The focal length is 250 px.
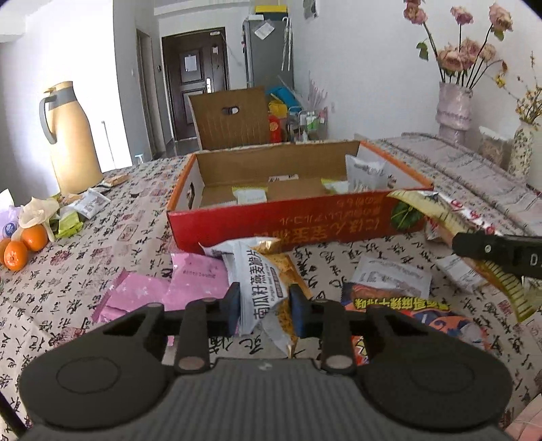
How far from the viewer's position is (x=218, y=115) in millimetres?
1137

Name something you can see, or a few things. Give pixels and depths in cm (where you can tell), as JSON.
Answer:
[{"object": "calligraphy tablecloth", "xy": [136, 237], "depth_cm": 33.8}, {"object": "white oat-crisp packet", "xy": [259, 288], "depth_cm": 13.5}, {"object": "red cardboard box", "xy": [291, 222], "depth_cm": 27.0}, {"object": "orange-blue bag", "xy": [407, 312]}, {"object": "tan thermos jug", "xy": [71, 139], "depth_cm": 47.3}]

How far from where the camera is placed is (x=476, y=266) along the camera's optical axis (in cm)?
13.7

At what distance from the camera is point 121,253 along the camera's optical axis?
12.12 inches

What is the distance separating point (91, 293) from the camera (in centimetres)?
24.3

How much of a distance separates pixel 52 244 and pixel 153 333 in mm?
436

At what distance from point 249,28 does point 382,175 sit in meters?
3.06

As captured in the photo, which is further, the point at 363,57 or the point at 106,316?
the point at 363,57

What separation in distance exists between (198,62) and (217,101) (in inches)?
146.57

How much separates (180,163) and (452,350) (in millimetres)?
682

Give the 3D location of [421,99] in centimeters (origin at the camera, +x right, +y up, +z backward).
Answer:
(69.2, 57.2, -87.4)

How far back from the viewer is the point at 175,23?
3210mm

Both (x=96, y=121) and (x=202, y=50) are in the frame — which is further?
(x=202, y=50)

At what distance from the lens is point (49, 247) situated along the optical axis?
1.066 ft

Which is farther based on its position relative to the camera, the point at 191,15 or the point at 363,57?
the point at 191,15

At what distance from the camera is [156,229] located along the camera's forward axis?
35.3 cm

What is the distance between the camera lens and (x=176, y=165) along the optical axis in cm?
62.2

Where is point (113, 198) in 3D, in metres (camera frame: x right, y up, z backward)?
(-0.334, 0.062, -0.479)
